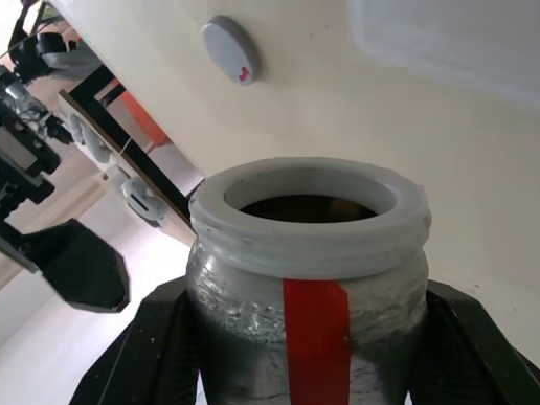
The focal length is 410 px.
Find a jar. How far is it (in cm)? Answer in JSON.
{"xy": [342, 225], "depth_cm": 6.4}
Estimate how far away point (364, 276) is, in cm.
6.5
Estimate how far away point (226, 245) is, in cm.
6.5
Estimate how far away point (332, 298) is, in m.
0.063
